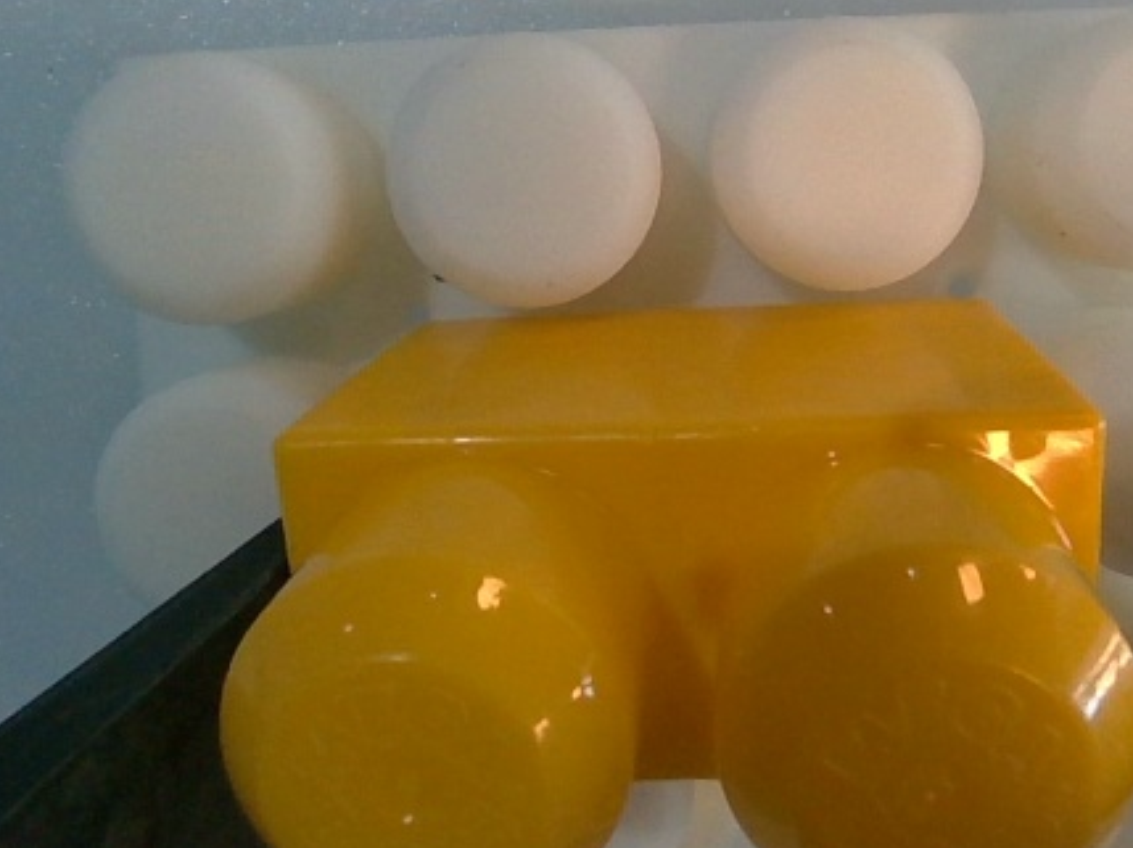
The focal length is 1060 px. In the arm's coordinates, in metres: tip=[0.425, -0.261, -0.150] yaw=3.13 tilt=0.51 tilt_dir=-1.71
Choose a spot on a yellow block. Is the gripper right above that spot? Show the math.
Yellow block: at (685, 534)
Where the gripper would land: (788, 529)
Offset right in the picture ≈ -0.012 m
Offset up in the picture ≈ 0.005 m
Picture right, in the arm's axes = (cos(yaw), sin(yaw)) = (cos(3.13), sin(3.13)) = (-1.000, 0.012)
Picture up, in the arm's axes = (-sin(yaw), cos(yaw)) = (-0.012, -1.000)
Move = offset right × picture right + offset up × picture up = -0.012 × (-1.000, 0.012) + 0.005 × (-0.012, -1.000) = (0.012, -0.005) m
Goal = tip + move = (0.425, -0.261) + (0.012, -0.005) = (0.437, -0.266) m
Length of the move = √(0.012² + (-0.005)²) = 0.013 m
Lined up (within 0.02 m)? 0.013 < 0.02, so yes
